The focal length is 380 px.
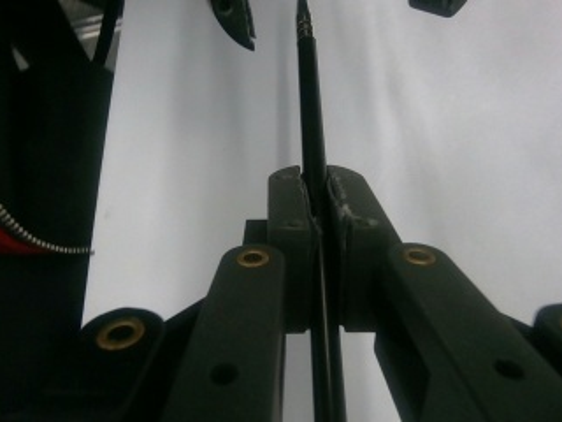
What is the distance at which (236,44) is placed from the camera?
0.715 ft

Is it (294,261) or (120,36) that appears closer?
(294,261)

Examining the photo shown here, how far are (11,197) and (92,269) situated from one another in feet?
0.20

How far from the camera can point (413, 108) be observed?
17.9cm

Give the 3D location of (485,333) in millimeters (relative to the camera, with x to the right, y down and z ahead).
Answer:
(30, 18, 55)

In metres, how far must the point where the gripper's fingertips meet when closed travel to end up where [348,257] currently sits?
0.03

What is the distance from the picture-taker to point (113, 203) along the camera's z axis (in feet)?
0.64

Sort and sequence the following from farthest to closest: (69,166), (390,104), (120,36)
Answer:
(120,36), (69,166), (390,104)

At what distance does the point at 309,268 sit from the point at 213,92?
0.504 ft

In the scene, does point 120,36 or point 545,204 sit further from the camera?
point 120,36

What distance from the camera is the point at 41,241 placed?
6.86 inches

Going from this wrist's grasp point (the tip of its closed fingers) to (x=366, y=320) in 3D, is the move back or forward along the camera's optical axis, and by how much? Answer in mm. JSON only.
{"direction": "back", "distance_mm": 29}

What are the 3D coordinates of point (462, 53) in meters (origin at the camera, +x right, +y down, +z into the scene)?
(0.089, -0.077, 0.185)

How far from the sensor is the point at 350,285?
0.08 m

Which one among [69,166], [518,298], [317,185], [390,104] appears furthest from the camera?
[69,166]

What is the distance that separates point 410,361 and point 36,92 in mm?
269

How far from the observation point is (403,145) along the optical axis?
0.17 meters

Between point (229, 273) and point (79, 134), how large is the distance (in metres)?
0.19

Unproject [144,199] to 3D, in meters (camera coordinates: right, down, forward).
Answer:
(-0.068, -0.006, 0.191)

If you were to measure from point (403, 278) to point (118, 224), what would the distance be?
0.16 metres

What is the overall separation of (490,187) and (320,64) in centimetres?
10.4

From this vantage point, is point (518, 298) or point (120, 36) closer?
point (518, 298)

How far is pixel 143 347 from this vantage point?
0.184ft

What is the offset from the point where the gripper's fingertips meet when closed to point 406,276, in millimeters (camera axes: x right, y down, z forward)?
(12, 5, -44)

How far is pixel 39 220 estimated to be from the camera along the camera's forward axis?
0.639 feet

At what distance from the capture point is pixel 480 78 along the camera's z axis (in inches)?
7.02

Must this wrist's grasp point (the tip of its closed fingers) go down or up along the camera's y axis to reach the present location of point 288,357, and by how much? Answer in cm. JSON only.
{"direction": "down", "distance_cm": 4.9}
